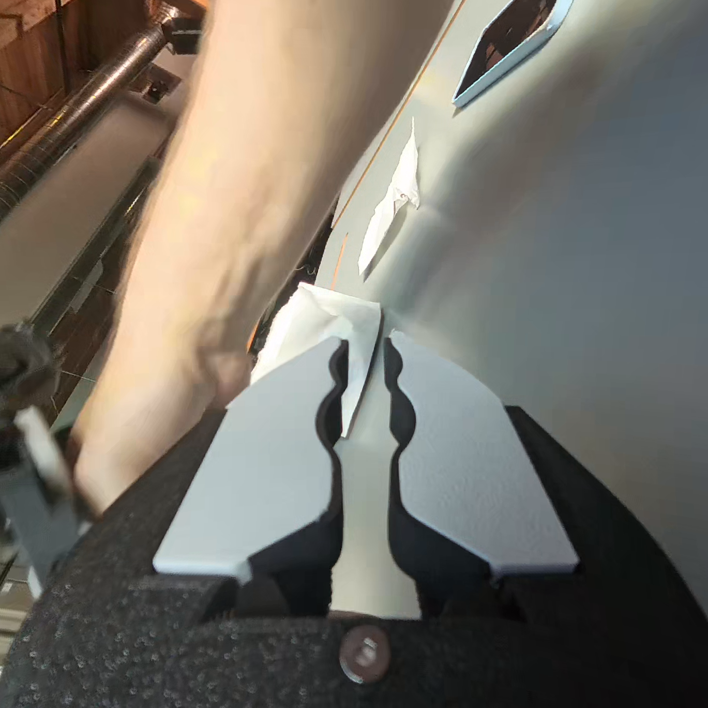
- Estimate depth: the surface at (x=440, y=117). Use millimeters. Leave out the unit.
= 473
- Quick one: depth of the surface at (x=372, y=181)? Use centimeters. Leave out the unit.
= 71.7
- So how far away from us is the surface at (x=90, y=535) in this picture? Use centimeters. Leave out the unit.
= 6.9
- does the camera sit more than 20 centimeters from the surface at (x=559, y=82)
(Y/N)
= Y
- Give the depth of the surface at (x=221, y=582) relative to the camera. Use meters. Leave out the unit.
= 0.062
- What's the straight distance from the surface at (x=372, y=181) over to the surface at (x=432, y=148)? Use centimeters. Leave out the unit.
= 28.2
